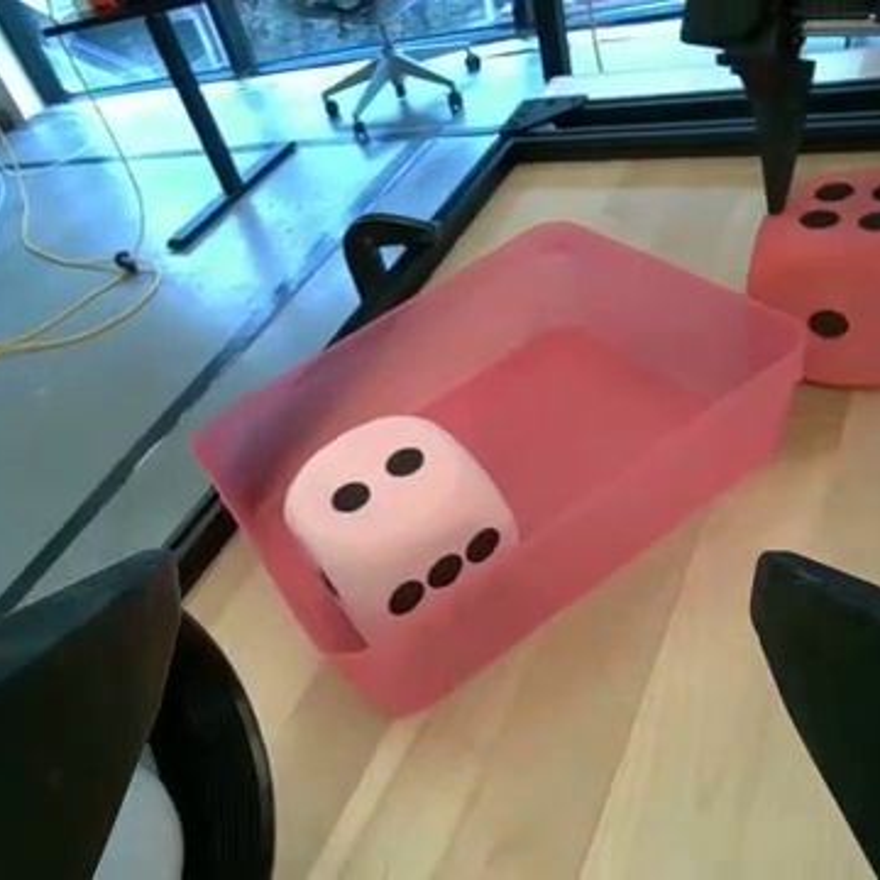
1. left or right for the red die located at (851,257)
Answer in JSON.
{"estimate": "right"}
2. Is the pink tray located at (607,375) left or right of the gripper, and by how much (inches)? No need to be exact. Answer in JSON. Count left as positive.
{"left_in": -5}
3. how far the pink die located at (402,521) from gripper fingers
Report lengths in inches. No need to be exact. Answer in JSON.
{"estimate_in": 8}
